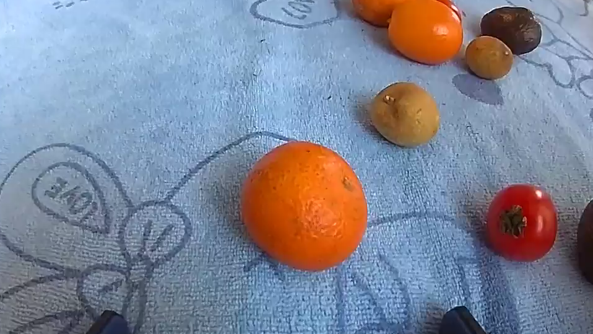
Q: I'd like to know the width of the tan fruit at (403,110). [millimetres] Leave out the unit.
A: 27
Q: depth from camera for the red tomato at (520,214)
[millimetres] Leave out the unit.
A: 109
